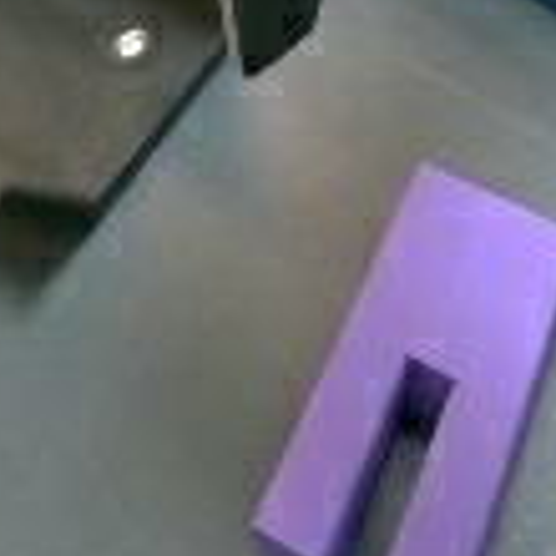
How far does the spot at pixel (209, 497) lie from the point of view of this shot? Roughly is fine.
218 mm

What depth would a depth sensor at the camera report for the spot at pixel (108, 149)? Roughly is fine.
273 mm

In this picture, how far from the camera is the spot at pixel (401, 538)? Roughly is fine.
184 mm

Could you work out the distance between the spot at pixel (401, 538) and the spot at pixel (275, 442)? Roughly is fine.
51 mm

